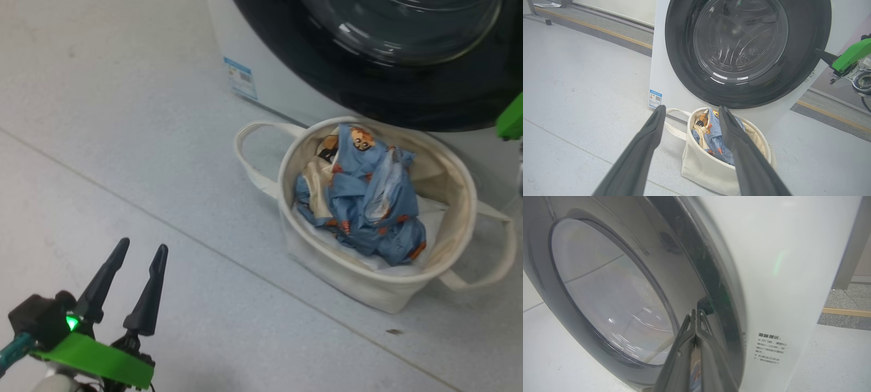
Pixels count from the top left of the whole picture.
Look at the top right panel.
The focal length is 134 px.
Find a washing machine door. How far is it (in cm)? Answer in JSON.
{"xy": [805, 41], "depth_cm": 35.0}
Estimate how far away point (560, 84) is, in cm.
74.2
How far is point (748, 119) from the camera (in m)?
0.590
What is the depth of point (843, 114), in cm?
110.7
